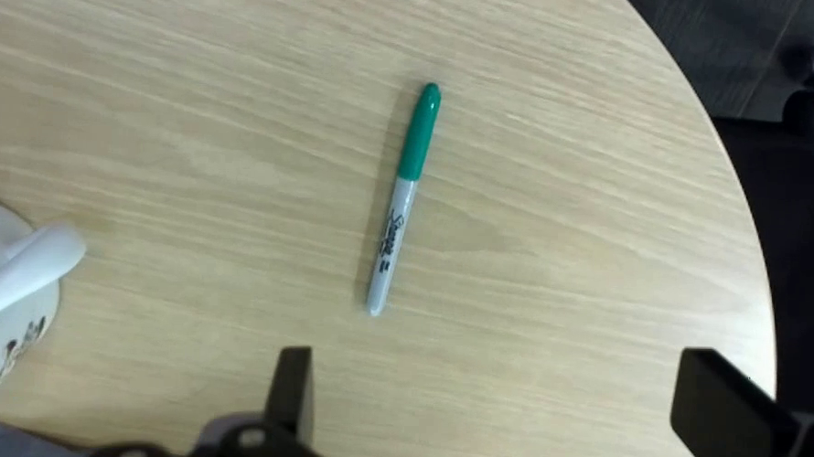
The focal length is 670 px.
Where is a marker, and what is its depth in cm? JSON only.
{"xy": [415, 149], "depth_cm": 35.3}
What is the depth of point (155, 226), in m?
0.367
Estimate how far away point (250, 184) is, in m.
0.363
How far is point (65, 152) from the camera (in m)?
0.347
